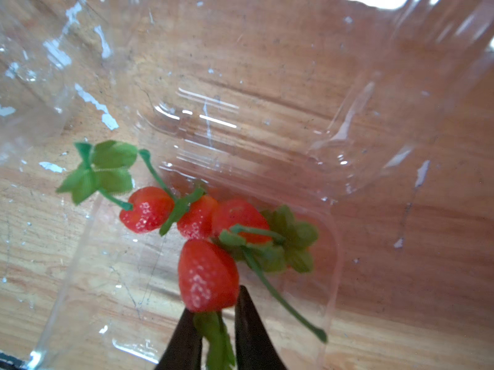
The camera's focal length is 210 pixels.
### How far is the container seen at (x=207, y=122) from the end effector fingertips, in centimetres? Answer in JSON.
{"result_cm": 8.0}

